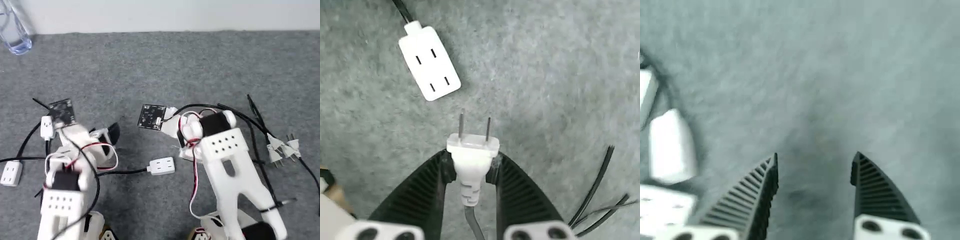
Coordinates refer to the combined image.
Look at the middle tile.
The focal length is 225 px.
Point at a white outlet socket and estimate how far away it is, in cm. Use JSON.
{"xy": [429, 62], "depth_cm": 16.7}
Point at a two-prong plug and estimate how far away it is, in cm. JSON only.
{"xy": [472, 149], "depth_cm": 10.8}
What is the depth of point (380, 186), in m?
0.22
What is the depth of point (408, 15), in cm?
17.0
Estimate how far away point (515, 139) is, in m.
0.22
